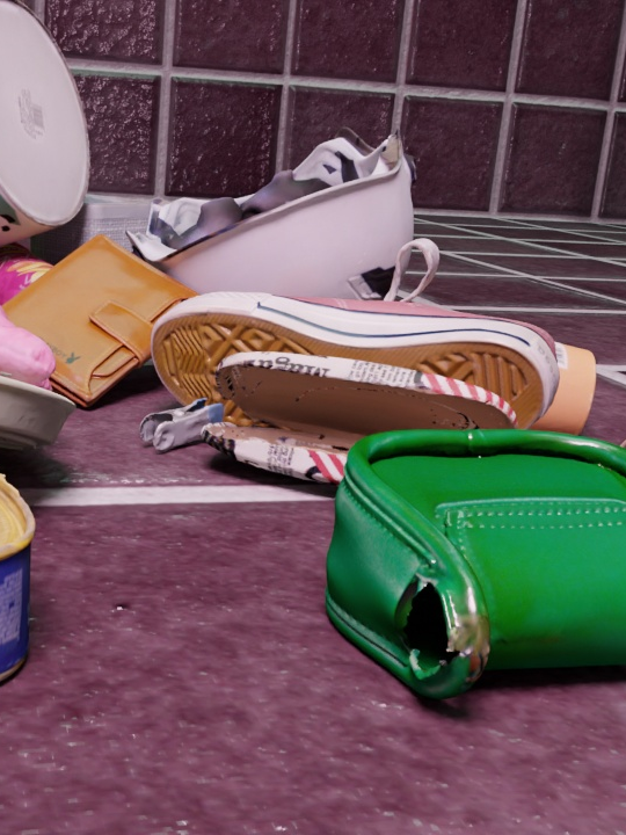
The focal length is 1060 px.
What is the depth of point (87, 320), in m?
0.71
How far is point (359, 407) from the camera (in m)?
0.53
